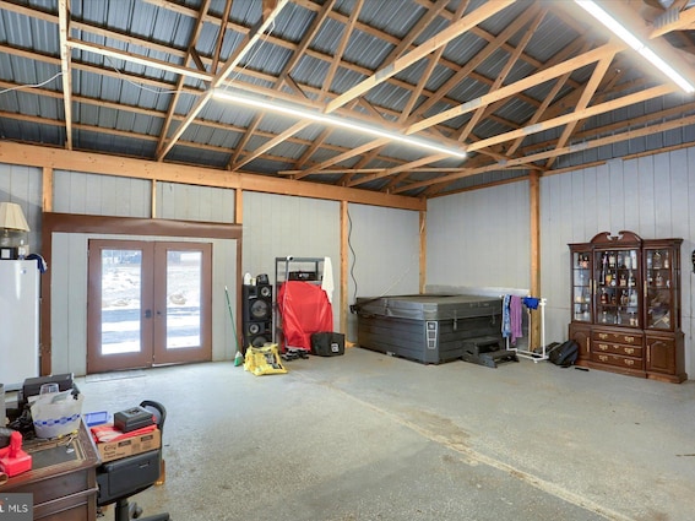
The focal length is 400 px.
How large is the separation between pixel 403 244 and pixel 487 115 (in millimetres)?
4024

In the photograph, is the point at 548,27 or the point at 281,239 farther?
the point at 281,239

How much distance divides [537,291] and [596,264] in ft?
4.16

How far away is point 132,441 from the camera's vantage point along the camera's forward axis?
207 cm

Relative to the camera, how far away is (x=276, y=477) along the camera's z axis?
3198 mm

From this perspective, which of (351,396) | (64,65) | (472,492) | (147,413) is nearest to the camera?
(147,413)

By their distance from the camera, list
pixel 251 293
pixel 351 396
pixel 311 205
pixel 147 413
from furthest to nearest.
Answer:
pixel 311 205 > pixel 251 293 > pixel 351 396 > pixel 147 413

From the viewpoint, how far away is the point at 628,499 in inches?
114

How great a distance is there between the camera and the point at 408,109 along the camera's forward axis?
5.27 m

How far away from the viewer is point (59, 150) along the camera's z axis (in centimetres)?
605

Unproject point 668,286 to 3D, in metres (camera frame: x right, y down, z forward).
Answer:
(4.82, 0.38, 6.10)

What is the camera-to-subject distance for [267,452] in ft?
11.8

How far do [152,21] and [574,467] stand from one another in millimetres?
5957

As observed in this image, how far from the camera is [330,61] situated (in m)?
5.30

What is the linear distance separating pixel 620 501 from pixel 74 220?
7306mm

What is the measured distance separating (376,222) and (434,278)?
6.72ft

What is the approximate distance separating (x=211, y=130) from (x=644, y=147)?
23.4 feet

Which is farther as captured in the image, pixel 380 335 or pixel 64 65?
pixel 380 335

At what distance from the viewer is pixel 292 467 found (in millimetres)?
3349

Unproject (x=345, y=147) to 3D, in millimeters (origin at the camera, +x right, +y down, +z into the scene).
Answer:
(-51, -2165, 7679)

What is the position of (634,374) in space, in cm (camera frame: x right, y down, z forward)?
(444, 176, 628)

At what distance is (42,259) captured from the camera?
18.2 feet

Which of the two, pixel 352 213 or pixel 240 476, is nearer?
pixel 240 476
